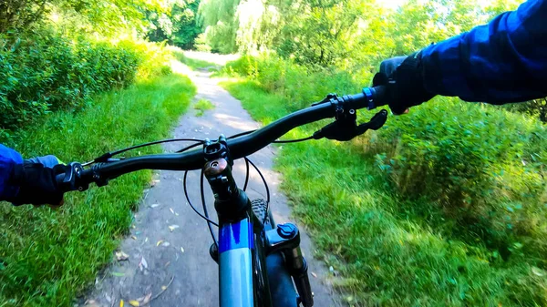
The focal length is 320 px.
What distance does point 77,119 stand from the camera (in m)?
5.43

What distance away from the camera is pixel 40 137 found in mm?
4445

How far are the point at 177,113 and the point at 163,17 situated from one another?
3879 centimetres

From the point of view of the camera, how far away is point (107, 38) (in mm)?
11398

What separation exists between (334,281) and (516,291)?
141 centimetres

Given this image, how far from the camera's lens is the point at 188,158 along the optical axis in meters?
1.16

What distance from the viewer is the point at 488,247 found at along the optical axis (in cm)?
327

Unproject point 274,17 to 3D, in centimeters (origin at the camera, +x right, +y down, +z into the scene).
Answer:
(7, -658, 1537)

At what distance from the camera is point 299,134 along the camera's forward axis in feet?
22.2

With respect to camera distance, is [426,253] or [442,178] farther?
[442,178]

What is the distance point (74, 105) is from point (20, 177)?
19.0ft

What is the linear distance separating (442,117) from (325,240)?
230 cm

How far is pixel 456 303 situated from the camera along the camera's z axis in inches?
93.5

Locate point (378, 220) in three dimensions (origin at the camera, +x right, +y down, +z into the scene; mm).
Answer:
(1149, 736, 3461)

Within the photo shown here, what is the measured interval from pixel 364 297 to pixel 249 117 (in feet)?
22.3

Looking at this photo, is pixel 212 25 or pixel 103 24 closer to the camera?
pixel 103 24

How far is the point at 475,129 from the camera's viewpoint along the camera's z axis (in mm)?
3746

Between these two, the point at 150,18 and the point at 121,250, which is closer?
the point at 121,250

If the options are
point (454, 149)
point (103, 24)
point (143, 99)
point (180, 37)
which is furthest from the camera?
point (180, 37)

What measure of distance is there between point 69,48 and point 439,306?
25.1 feet

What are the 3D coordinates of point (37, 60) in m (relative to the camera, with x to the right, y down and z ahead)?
(-4.06, -1.60, 5.46)

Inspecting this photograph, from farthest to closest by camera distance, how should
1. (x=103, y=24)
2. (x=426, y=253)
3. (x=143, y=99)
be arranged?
(x=103, y=24) > (x=143, y=99) > (x=426, y=253)

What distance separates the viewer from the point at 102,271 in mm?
2727
